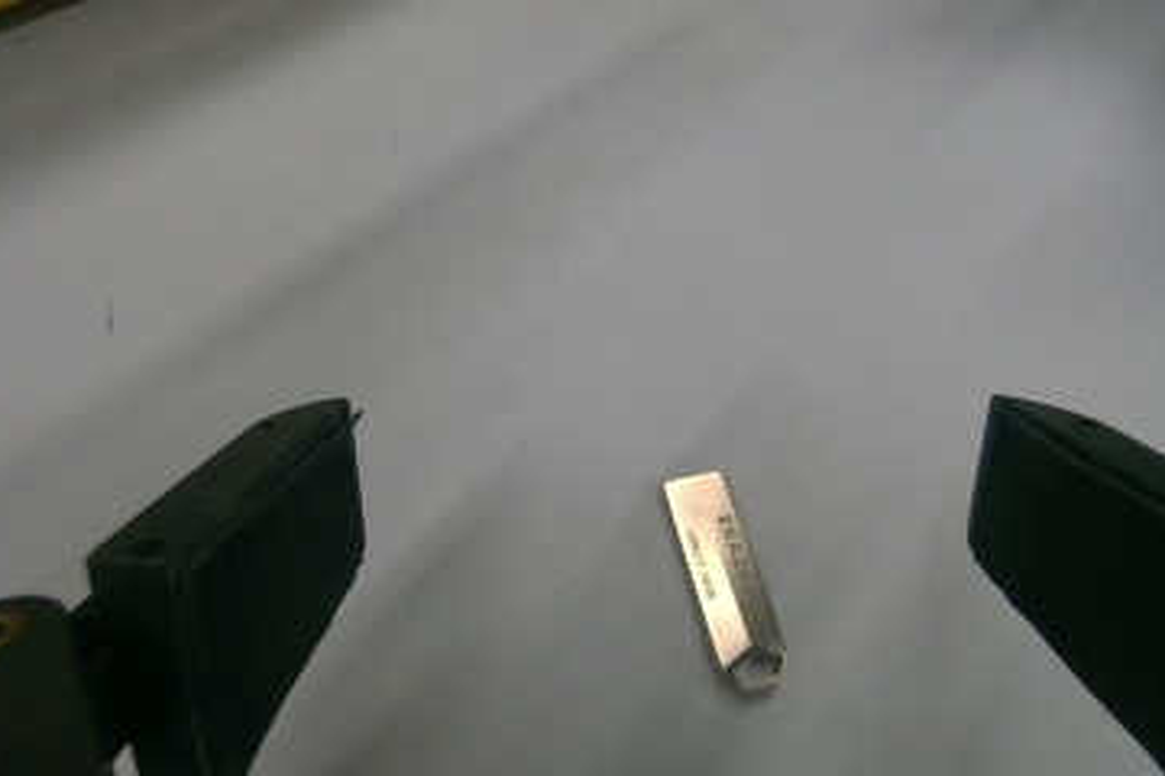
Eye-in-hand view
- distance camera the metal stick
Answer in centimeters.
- about 12.4 centimetres
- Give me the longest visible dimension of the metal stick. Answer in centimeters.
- about 3.8 centimetres
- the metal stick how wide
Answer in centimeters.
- about 1.2 centimetres
